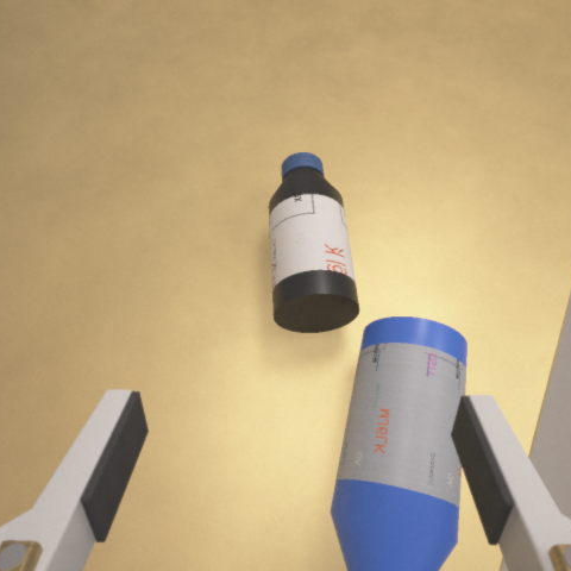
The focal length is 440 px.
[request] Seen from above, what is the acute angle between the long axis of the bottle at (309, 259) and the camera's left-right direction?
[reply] 87 degrees.
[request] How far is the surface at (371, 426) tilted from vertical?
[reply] 51 degrees.
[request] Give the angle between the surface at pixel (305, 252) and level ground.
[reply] 11 degrees.
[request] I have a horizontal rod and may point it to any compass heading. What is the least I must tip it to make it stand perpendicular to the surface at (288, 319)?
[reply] 0 degrees.
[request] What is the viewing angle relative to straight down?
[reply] 31 degrees.
